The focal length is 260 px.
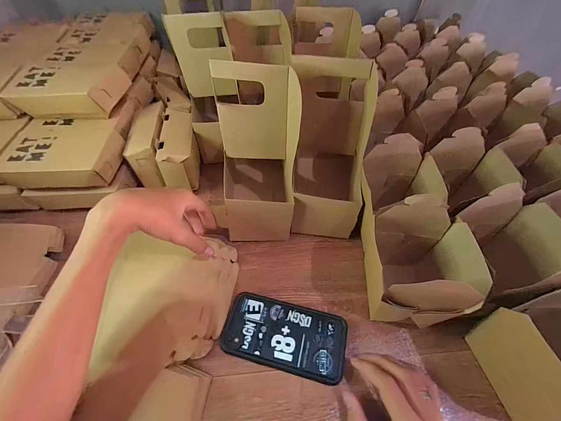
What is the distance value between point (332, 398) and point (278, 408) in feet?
0.195

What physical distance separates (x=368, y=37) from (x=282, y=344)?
0.681m

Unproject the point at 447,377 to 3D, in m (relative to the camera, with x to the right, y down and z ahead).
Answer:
(0.190, 0.189, 0.298)

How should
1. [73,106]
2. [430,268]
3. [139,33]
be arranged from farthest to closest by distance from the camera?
[139,33], [73,106], [430,268]

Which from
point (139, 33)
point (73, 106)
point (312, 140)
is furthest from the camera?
point (139, 33)

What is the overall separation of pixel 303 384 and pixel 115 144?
43.4cm

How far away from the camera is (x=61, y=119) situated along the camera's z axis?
17.60 inches

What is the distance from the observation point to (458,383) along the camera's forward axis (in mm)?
295

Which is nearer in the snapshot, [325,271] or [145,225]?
[145,225]

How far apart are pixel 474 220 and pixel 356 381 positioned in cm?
23.8

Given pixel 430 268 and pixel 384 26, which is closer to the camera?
pixel 430 268

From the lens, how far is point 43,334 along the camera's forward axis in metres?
0.219

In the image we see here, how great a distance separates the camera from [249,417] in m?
0.277

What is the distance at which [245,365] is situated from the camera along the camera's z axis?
308 millimetres

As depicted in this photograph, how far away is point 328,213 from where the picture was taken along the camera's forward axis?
365mm

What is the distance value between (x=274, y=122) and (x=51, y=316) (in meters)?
0.310

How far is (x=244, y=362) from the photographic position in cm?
31.0

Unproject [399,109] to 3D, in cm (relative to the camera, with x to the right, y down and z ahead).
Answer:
(19.0, -16.1, 41.9)

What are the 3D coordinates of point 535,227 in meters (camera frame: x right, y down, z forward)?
(0.289, 0.020, 0.297)

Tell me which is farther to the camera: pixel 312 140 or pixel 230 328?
pixel 312 140

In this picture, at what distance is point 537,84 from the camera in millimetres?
434

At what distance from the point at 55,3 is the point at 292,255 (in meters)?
0.802

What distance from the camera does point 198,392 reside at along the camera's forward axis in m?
0.287
